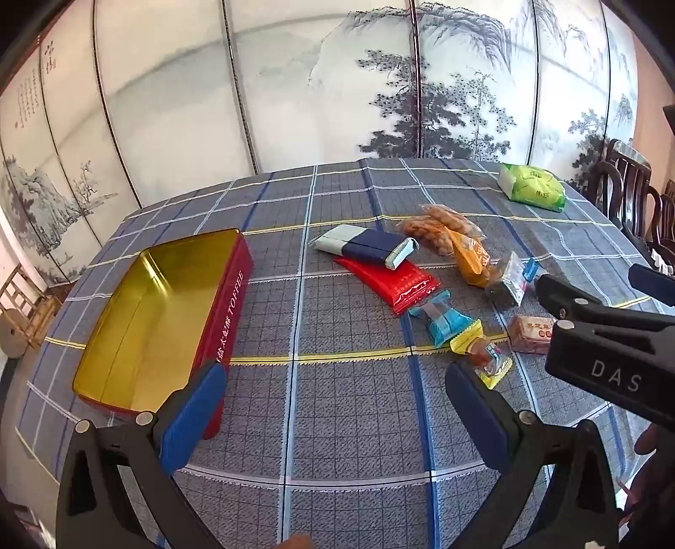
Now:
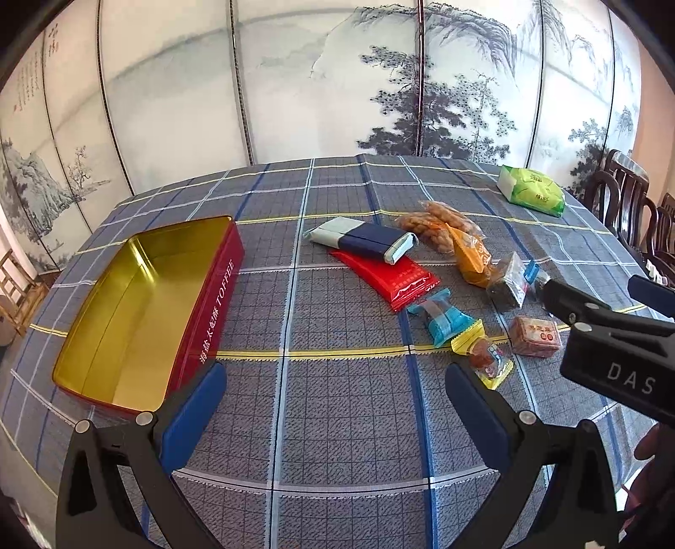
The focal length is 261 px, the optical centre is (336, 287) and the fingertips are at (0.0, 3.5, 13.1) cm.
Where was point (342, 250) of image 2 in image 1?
[345, 257]
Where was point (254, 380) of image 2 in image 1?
[266, 383]
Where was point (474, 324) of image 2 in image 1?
[473, 324]
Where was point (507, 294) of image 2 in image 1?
[505, 293]
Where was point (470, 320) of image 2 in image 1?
[469, 321]
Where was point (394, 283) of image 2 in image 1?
[396, 288]
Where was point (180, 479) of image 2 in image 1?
[198, 478]
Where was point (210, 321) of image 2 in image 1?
[223, 329]
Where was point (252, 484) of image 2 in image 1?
[266, 480]
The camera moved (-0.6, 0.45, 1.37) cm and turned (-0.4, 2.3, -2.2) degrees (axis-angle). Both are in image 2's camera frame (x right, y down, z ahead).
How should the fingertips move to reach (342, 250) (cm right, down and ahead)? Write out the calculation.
Match in image 1: (345, 257)
Lens distortion: small
With the camera's turn undone = (345, 257) rotated by (0.4, -2.3, 2.2) degrees = (336, 255)
Parallax in x = 336 − 342 = -6 px, too small to triangulate
Estimated depth ≈ 29.0 cm
Right of the camera = (x − centre x) × depth ÷ focal length = (342 − 336) × 29.0 ÷ 261 = 0.7 cm
Down from the camera = (y − centre y) × depth ÷ focal length = (250 − 287) × 29.0 ÷ 261 = -4.1 cm
Offset = (right, down, depth) − fingertips = (0.7, -4.1, 29.0) − (0.0, 3.5, 13.1) = (0.7, -7.6, 15.9) cm
If I closed now, would that point be between the fingertips? no
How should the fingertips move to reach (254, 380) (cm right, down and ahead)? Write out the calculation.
Match in image 1: (266, 383)
Lens distortion: small
With the camera's turn undone = (266, 383) rotated by (0.4, -2.3, 2.2) degrees = (251, 379)
Parallax in x = 251 − 254 = -3 px, too small to triangulate
Estimated depth ≈ 19.5 cm
Right of the camera ≈ -6.7 cm
Down from the camera ≈ 7.6 cm
Offset = (right, down, depth) − fingertips = (-6.7, 7.6, 19.5) − (0.0, 3.5, 13.1) = (-6.7, 4.1, 6.4) cm
If I closed now, would that point be between the fingertips? no
